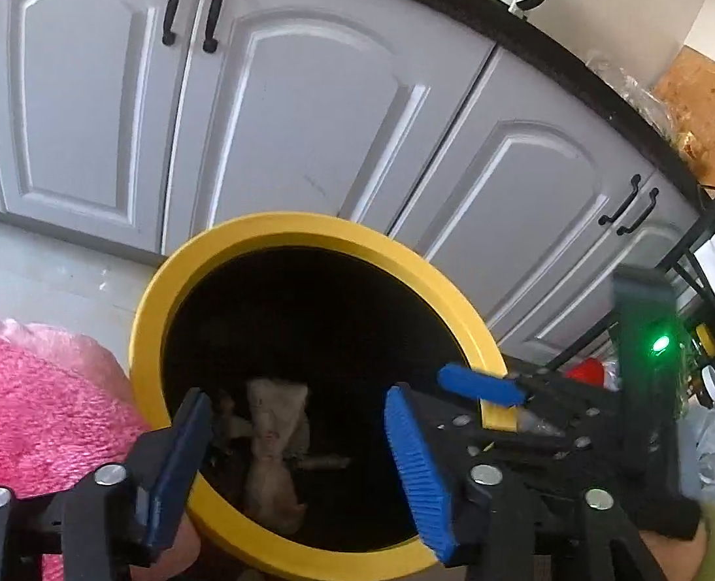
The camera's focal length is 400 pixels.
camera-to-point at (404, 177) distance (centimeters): 62.5
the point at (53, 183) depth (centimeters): 59.7
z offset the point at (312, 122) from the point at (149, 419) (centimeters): 38.1
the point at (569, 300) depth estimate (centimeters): 83.3
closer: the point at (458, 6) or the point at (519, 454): point at (519, 454)
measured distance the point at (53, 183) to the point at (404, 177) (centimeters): 65.8
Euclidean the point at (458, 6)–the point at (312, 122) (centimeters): 27.3
